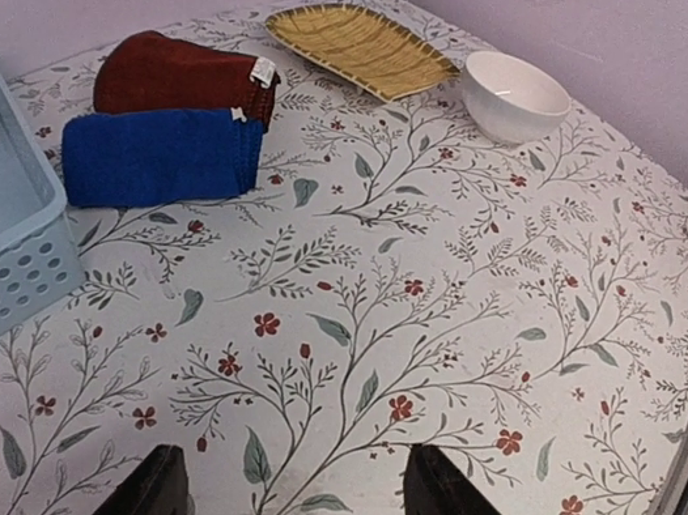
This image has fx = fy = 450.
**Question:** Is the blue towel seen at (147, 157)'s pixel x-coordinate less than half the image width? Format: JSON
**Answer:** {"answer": "yes"}

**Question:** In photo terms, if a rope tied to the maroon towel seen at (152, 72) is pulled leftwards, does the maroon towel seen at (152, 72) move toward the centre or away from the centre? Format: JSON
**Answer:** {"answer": "away from the centre"}

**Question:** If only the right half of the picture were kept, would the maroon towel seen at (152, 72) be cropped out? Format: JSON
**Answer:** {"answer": "yes"}

